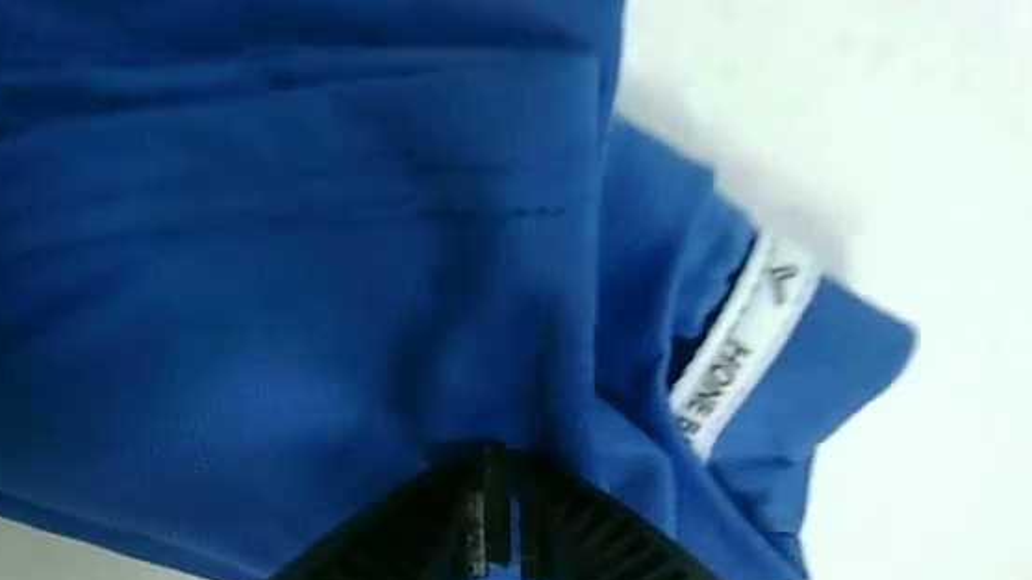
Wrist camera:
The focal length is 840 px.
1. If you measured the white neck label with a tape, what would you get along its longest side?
The true length of the white neck label, not its pixel size, is 3.4 cm.
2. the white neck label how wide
The white neck label is roughly 1.1 cm across.
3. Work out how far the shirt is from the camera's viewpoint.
The shirt sits 12.8 cm from the camera.
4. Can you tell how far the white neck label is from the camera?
The photo places the white neck label at a depth of 12.6 cm.
